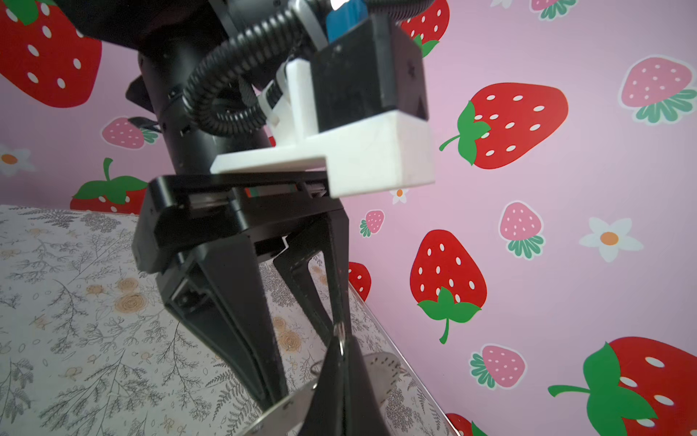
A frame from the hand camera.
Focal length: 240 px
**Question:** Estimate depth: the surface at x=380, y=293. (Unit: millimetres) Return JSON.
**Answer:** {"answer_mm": 660}

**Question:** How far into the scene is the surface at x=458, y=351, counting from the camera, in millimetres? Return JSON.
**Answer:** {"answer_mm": 499}

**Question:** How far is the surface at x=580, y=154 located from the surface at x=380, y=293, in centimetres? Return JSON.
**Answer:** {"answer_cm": 48.9}

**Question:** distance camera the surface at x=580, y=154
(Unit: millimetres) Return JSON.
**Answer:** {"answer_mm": 403}

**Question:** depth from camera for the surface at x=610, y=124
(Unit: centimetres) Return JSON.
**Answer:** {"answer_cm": 38.2}

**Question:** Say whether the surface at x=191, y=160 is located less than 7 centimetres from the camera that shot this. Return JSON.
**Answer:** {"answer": false}

